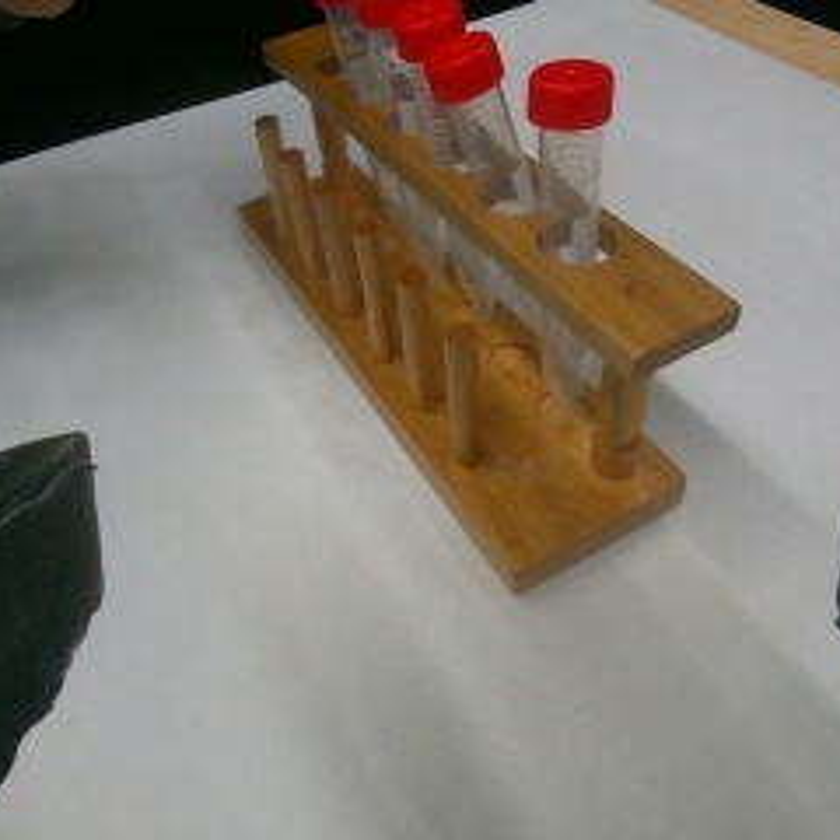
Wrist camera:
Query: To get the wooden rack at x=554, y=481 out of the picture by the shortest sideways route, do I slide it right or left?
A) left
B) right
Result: B)
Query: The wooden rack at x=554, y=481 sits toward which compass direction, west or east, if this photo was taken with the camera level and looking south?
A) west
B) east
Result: A)
